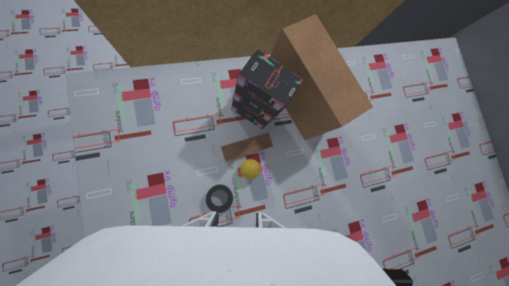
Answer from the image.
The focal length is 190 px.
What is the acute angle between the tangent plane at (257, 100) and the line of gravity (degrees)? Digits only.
0
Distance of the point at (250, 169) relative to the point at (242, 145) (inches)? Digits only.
2.3
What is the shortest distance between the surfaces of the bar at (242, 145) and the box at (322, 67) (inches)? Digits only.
2.6
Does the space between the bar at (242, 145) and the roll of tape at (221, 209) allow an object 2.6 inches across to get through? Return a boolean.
False
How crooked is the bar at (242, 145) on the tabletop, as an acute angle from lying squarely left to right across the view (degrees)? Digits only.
18
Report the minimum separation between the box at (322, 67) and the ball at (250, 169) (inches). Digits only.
4.7
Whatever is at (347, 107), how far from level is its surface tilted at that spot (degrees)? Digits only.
0
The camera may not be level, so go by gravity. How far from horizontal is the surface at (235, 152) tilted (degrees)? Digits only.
0
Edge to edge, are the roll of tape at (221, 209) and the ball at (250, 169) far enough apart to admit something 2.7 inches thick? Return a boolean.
False
